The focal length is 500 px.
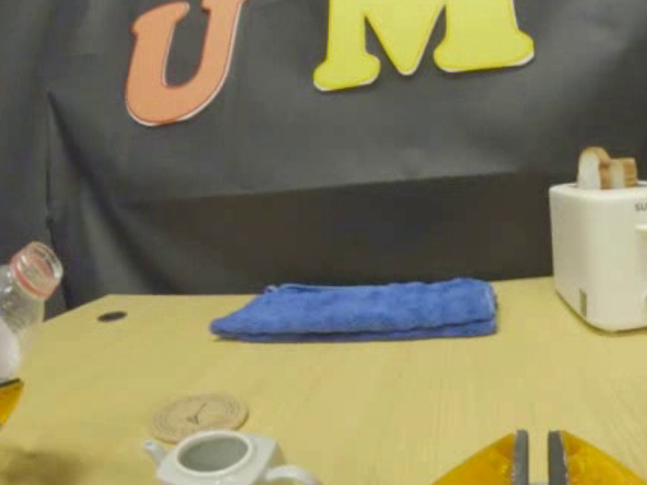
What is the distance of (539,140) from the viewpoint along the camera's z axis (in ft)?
2.257

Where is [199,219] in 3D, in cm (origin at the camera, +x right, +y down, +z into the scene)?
(-25.5, -5.3, 98.4)

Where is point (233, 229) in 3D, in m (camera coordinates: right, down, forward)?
(-0.178, -0.028, 0.953)

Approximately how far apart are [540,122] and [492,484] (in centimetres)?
70.1

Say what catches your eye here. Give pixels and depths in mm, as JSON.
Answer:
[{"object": "toaster", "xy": [622, 252], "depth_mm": 434}]

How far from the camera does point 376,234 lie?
2.725 ft

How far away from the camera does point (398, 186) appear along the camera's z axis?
0.798m

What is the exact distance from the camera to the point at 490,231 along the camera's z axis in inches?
29.39

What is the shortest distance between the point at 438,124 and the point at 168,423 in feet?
2.041

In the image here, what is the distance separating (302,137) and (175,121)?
31.7 centimetres

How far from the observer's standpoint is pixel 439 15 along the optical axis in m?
0.743

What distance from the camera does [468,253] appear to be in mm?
769

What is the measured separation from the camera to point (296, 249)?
90.2cm

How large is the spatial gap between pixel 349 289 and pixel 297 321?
0.146m

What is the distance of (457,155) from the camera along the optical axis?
0.751 m

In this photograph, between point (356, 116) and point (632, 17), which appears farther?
point (356, 116)

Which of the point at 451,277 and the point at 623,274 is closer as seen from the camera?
the point at 623,274

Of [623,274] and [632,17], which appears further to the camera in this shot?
[632,17]
